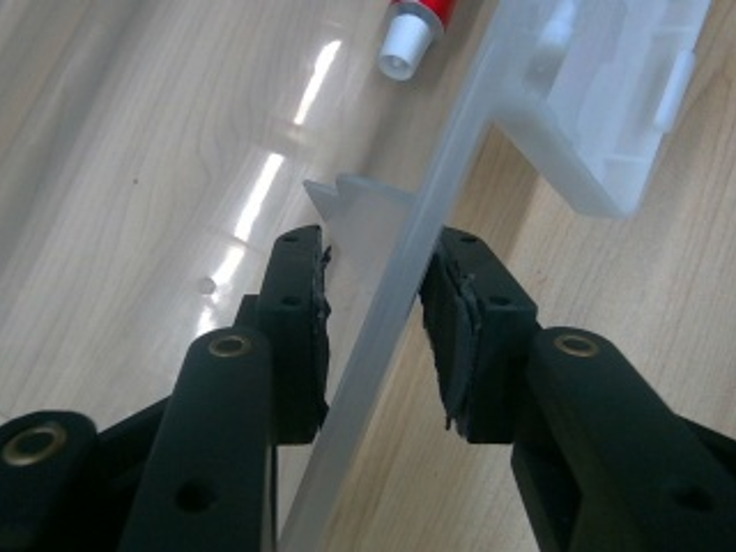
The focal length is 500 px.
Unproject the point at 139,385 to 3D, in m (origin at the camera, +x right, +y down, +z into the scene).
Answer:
(-0.080, 0.038, 0.169)

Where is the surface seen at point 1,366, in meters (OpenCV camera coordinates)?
(-0.134, 0.033, 0.174)

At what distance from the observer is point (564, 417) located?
0.204 feet

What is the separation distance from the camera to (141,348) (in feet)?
0.56

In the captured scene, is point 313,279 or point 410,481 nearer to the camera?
point 313,279

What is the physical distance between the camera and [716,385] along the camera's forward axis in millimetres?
154

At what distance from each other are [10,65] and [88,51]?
0.04 m

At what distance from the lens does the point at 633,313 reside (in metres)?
0.16

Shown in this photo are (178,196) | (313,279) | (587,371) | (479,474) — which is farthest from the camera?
(178,196)

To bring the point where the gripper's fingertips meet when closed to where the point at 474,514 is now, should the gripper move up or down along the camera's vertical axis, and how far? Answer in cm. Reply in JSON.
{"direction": "down", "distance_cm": 6.4}

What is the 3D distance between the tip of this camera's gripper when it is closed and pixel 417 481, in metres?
0.07

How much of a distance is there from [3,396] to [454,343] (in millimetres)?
173

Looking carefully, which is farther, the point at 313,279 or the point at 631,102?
the point at 631,102

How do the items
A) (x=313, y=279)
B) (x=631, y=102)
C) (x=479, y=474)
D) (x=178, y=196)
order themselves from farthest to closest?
(x=178, y=196)
(x=479, y=474)
(x=631, y=102)
(x=313, y=279)

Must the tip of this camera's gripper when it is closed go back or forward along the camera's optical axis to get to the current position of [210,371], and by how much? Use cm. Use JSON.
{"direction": "back", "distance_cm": 4.5}

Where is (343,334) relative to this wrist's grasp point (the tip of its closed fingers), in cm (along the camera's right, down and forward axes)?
(-1.1, 1.2, 5.2)

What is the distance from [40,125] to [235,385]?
0.19 meters

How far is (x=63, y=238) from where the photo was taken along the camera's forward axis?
0.18 metres

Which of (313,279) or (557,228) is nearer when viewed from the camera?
(313,279)

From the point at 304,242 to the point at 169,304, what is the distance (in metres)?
0.09

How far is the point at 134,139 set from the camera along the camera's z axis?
0.619 feet

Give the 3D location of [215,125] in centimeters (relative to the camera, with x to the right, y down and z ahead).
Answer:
(-5.8, -5.7, 18.7)

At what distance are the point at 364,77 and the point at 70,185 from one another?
0.12m

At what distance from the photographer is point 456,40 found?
0.610ft

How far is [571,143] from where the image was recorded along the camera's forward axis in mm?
85

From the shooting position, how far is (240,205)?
179 mm
